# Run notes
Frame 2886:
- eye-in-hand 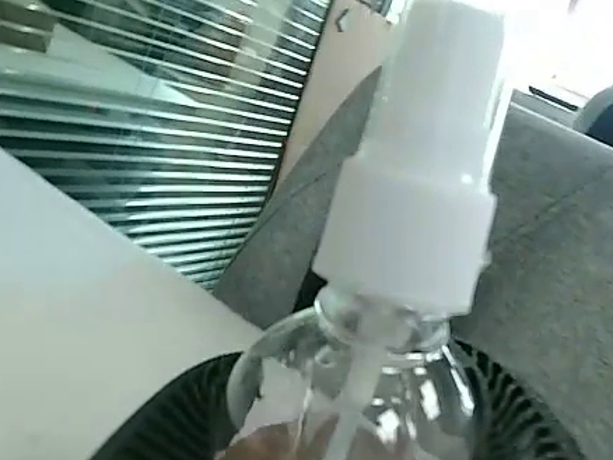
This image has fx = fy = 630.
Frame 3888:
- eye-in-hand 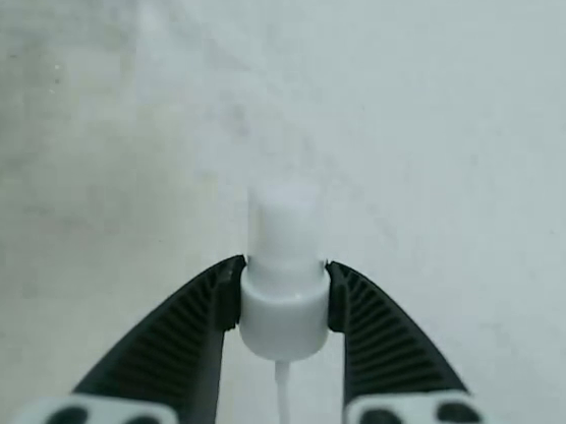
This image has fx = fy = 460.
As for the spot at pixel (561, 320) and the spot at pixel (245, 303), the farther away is the spot at pixel (561, 320).
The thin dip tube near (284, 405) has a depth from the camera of 9.6 in.
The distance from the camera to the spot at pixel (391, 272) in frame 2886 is 3.6 in.
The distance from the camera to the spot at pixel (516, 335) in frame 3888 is 9.4 in.
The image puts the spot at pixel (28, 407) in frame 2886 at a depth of 11.9 in.
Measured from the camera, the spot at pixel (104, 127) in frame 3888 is 8.8 in away.
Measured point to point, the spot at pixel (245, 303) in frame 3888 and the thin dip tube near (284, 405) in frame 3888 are 5.7 in apart.
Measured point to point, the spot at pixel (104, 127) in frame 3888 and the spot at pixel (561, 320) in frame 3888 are 9.9 in apart.
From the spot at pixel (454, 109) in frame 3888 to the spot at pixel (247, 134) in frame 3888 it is 4.0 in.
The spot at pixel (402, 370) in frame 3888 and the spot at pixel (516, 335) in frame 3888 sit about 7.2 in from each other.
